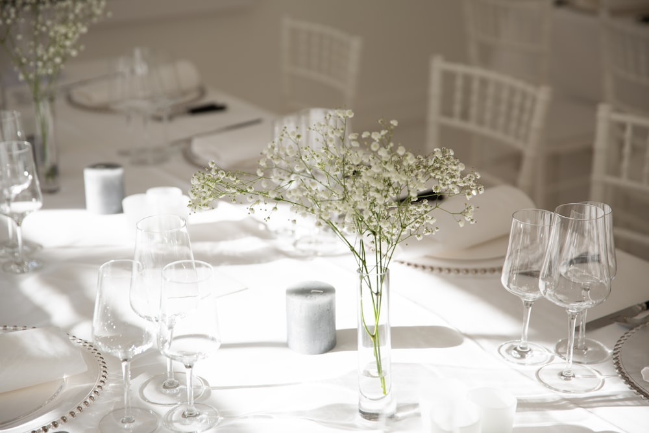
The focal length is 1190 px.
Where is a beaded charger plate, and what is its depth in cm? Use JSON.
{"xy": [465, 260], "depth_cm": 179.0}
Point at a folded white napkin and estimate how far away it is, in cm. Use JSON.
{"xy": [470, 233], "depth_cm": 178.4}
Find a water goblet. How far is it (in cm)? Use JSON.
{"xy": [146, 291], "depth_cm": 140.8}
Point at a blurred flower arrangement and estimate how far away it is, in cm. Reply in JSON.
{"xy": [348, 190], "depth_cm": 132.5}
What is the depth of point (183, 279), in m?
1.341
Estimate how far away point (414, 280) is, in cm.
174.6
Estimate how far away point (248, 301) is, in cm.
168.6
